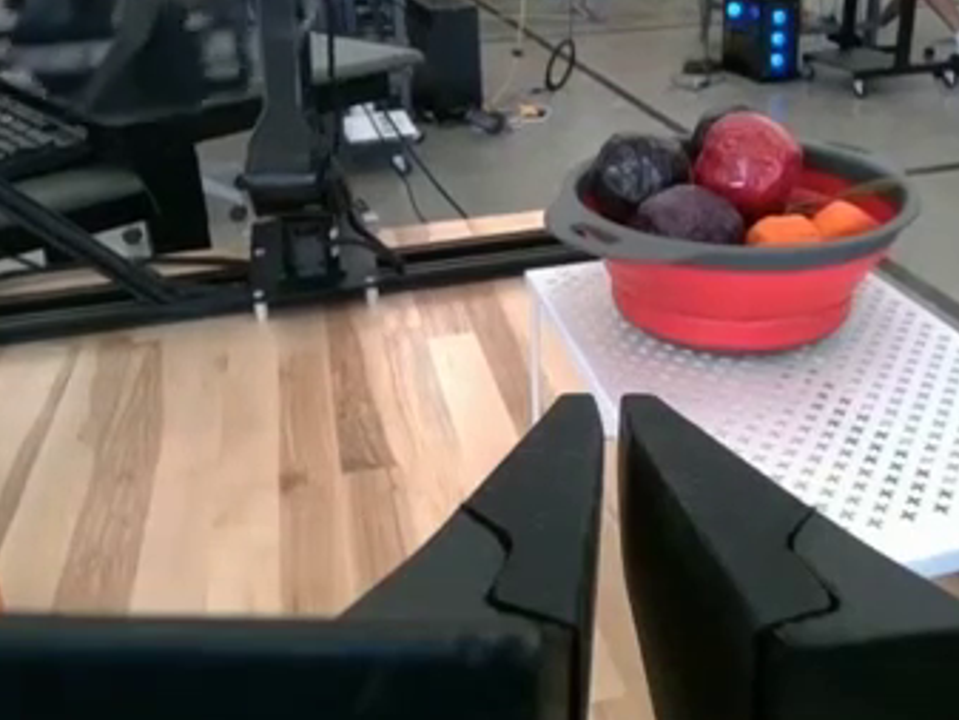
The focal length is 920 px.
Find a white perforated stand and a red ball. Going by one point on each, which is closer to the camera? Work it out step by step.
White perforated stand: at (892, 422), depth ≈ 45.2 cm
Red ball: at (752, 157), depth ≈ 51.3 cm
Depths: 45.2 < 51.3
Closer: white perforated stand
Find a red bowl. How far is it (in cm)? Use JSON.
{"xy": [712, 297], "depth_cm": 47.9}
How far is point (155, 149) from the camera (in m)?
1.099
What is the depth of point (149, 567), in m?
0.574
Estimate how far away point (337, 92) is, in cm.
121.2
